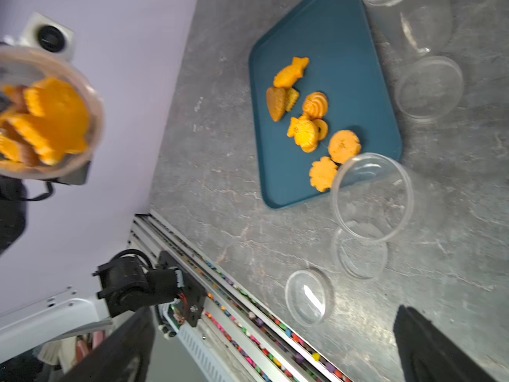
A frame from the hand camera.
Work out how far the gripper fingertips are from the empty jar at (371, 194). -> The fingertips are 25 cm from the empty jar at (371, 194).
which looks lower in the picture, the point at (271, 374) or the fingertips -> The point at (271, 374) is lower in the picture.
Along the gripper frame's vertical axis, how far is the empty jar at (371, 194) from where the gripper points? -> The TCP, moving up or down in the tool frame to center on the empty jar at (371, 194), needs to go 7 cm down.
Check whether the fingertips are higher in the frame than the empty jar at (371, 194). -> No.
